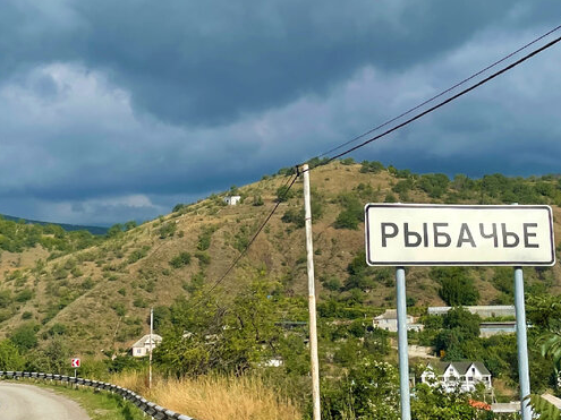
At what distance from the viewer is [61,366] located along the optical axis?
79.9 m

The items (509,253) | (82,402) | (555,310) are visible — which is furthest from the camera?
(82,402)

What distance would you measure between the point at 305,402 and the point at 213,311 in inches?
568

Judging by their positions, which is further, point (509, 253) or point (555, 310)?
point (509, 253)

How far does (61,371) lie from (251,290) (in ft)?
173

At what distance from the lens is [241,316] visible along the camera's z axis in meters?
29.7

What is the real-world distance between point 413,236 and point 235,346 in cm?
2110

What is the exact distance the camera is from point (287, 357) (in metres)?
26.7

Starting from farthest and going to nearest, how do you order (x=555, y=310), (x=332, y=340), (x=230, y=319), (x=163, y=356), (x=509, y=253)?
(x=163, y=356) > (x=230, y=319) > (x=332, y=340) > (x=509, y=253) > (x=555, y=310)

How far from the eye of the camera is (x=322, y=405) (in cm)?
1538

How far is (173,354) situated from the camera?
3302cm

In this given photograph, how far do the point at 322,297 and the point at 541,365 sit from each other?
223 ft

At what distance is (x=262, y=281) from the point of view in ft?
97.7

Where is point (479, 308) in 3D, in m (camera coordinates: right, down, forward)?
(18.42, 8.93, 80.08)

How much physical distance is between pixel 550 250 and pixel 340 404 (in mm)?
7403

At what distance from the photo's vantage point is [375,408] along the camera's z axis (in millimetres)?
13619

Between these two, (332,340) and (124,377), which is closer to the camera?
(332,340)

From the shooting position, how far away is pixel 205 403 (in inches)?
741

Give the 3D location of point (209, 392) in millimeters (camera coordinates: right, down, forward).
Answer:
(-1614, 4075, 19856)

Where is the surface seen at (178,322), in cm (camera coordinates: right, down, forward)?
(-400, 433, 3408)

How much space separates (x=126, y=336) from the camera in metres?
81.9

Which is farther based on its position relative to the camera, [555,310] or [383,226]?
[383,226]

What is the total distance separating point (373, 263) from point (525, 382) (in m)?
2.12
